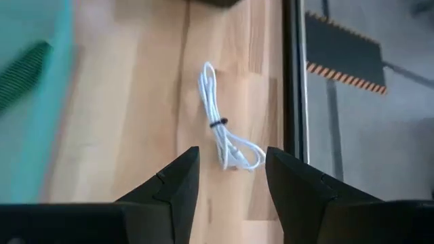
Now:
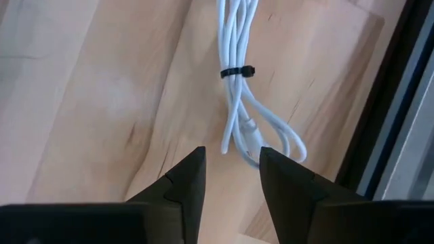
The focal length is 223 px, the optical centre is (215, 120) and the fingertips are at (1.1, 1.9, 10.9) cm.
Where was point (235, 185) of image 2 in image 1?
[233, 189]
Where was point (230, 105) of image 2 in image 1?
[221, 141]
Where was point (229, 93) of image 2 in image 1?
[218, 135]
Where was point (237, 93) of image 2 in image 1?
[223, 133]
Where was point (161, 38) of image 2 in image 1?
[168, 112]
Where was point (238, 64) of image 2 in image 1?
[218, 117]
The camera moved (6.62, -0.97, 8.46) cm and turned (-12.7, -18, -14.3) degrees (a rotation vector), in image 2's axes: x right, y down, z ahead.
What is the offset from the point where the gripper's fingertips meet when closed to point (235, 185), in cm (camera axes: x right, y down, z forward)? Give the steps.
Match in image 1: (233, 189)
Lens distortion: small
Without the rotation = (233, 189) rotated by (12.7, 18, 14.3) degrees = (292, 152)
Parallax in x = 292 - 235 = 57 px
Pixels from centre = 292 - 215 = 77 px
Depth = (focal length * move right - pixels from centre * move ahead) / parallax = (223 * 6.62 - 77 * 8.46) / 57 = (1476.26 - 651.42) / 57 = 824.84 / 57 = 14.5 cm
Right of the camera = (x - centre x) * depth / focal length = (235 - 215) * 14.5 / 223 = 1.3 cm
Down from the camera = (y - centre y) * depth / focal length = (185 - 120) * 14.5 / 223 = 4.2 cm
Offset = (right, down, depth) - fingertips = (1.3, 4.2, 14.5) - (1.1, 1.9, 10.9) = (0.2, 2.3, 3.6) cm
Would closing now pinch that exact spot? no
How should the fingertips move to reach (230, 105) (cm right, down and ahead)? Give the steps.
Match in image 1: (221, 141)
Lens distortion: small
Without the rotation = (221, 141) rotated by (12.7, 18, 14.3) degrees = (294, 101)
Parallax in x = 294 - 230 = 64 px
Pixels from centre = 294 - 215 = 79 px
Depth = (focal length * move right - pixels from centre * move ahead) / parallax = (223 * 6.62 - 79 * 8.46) / 64 = (1476.26 - 668.34) / 64 = 807.92 / 64 = 12.6 cm
Right of the camera = (x - centre x) * depth / focal length = (230 - 215) * 12.6 / 223 = 0.8 cm
Down from the camera = (y - centre y) * depth / focal length = (105 - 120) * 12.6 / 223 = -0.8 cm
Offset = (right, down, depth) - fingertips = (0.8, -0.8, 12.6) - (1.1, 1.9, 10.9) = (-0.3, -2.7, 1.7) cm
Would closing now pinch that exact spot? no
